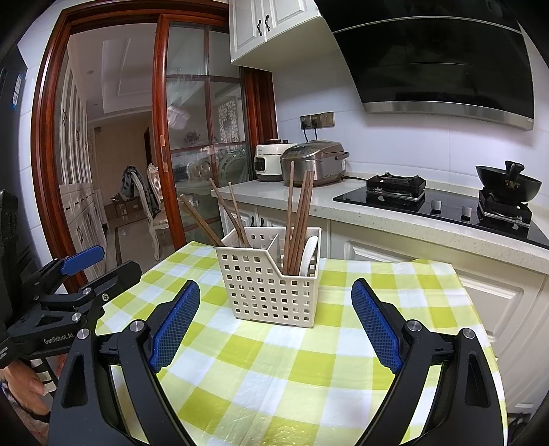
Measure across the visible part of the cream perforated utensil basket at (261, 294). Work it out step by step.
True span ~ 15.9 cm
Edge pixels: (264, 322), (269, 227)
Span in pixels = sqrt((269 - 264)**2 + (322 - 227)**2) = 95 px
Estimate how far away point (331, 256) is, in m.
0.71
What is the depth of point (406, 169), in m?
0.90
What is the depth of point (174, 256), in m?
0.60
